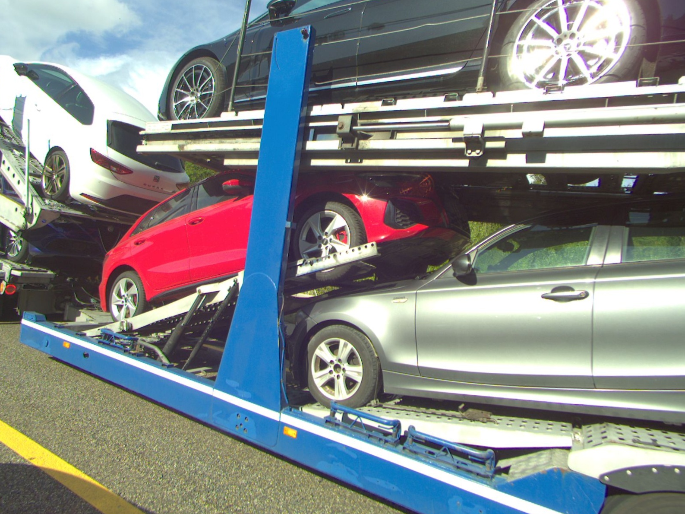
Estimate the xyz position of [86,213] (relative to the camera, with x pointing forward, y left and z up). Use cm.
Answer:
(534, 328, 54)

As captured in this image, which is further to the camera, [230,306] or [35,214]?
[35,214]

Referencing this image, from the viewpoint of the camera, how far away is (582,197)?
13.6ft

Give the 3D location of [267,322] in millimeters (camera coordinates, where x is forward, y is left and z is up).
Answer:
(5088, 903, -762)

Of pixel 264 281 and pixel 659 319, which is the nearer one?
pixel 659 319

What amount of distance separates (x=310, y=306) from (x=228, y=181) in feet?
5.42

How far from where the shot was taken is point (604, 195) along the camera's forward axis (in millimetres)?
4067

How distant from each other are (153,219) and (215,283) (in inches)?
96.4

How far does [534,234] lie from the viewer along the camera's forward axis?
2.66m

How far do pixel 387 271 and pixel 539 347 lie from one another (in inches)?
45.8

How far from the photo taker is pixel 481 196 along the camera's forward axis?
4649 mm

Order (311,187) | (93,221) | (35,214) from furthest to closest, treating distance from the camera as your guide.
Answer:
(93,221), (35,214), (311,187)

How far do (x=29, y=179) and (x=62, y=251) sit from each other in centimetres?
94

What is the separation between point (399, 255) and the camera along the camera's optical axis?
2.80 metres

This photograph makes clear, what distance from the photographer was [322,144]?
118 inches

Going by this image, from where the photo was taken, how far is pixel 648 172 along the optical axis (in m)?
2.24

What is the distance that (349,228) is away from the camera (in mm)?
3262

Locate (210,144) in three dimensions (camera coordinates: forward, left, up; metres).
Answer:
(3.68, 1.15, 0.95)

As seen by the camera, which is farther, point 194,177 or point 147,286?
point 194,177

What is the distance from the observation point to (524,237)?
2744 mm

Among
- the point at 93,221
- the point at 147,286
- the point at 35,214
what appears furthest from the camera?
the point at 93,221

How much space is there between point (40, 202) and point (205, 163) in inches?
89.3

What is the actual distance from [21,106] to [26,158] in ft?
2.61
